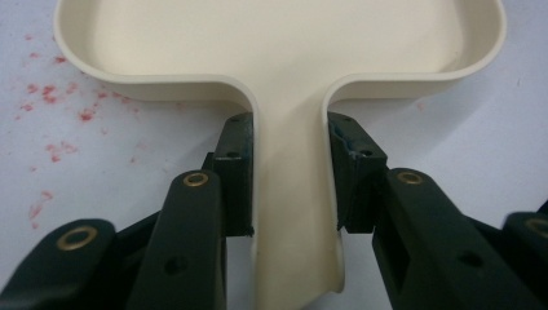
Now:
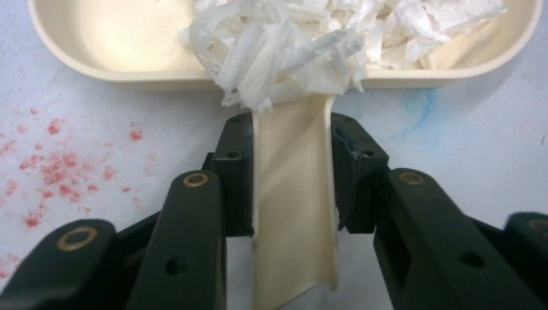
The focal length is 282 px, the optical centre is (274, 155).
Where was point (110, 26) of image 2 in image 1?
out of view
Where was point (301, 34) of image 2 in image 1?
out of view
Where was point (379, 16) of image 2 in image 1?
out of view
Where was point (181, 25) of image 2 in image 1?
out of view
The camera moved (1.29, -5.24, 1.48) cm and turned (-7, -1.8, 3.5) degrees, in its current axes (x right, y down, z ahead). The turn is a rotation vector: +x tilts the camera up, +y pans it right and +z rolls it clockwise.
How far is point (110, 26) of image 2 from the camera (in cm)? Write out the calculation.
Same point in image 1: out of view, so can't triangulate
Depth ≈ 10.5 cm
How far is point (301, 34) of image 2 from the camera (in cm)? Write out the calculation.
Same point in image 1: out of view, so can't triangulate
Depth ≈ 7.7 cm
